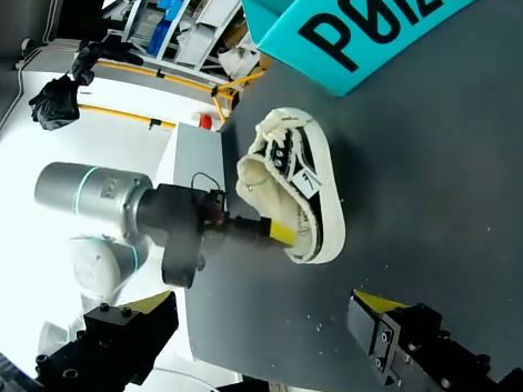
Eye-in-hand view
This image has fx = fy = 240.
> Which side edge of the image is the teal shoebox not close to, left or right?
left
> If a spotlight crossed the photo starting at the left edge, would it light the teal shoebox before or after lighting the centre?
after
